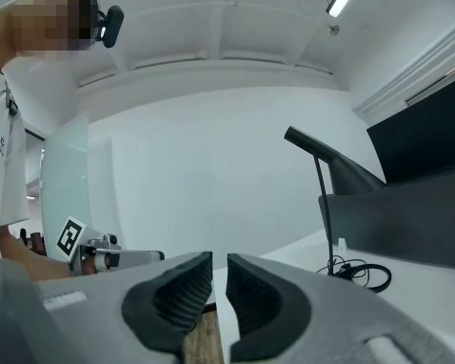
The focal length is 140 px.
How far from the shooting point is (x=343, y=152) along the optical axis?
1.842m

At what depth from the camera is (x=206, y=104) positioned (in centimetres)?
163.9

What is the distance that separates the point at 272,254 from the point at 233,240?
686mm

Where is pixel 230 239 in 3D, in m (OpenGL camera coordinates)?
(0.038, -0.582, -1.394)

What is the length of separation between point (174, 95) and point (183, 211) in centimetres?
163.2

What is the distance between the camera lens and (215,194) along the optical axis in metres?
1.451

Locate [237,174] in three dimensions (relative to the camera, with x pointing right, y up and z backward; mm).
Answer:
(107, 76, -1526)

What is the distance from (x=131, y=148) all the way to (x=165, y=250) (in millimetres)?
1174

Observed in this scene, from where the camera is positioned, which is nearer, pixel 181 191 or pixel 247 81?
pixel 181 191

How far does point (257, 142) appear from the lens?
64.46 inches

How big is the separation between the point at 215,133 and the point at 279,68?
6.673 feet

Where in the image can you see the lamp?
[326,220]

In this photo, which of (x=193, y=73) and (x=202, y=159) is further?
(x=193, y=73)

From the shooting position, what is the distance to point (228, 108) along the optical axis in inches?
65.88

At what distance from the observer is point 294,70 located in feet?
7.536

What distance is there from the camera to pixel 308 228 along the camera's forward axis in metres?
1.543

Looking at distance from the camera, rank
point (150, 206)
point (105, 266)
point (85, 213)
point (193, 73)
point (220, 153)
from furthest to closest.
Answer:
point (193, 73), point (220, 153), point (150, 206), point (85, 213), point (105, 266)

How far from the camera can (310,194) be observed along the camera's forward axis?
1.619 metres
